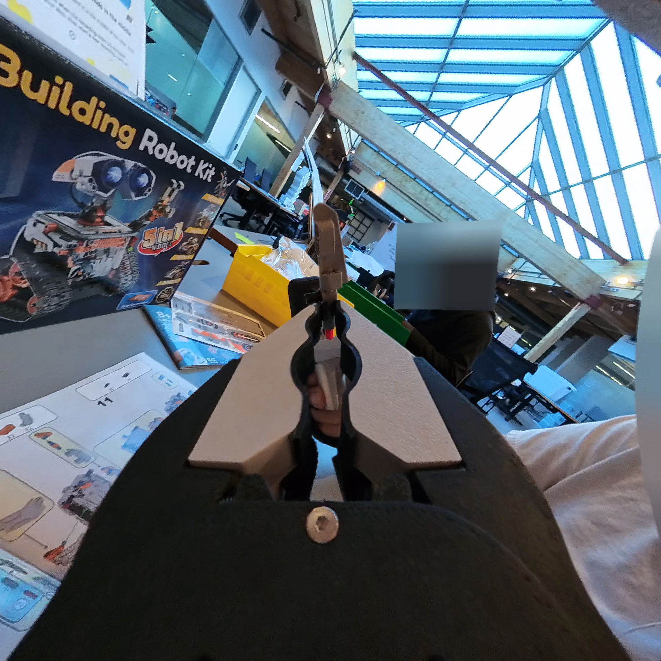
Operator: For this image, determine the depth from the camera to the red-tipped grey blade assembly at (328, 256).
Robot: Around 12.8 cm
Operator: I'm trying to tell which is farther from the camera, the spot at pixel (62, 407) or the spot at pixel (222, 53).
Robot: The spot at pixel (222, 53)
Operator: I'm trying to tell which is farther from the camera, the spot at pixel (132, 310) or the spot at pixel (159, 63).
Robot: The spot at pixel (159, 63)
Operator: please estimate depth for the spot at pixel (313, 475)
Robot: Around 31.0 cm
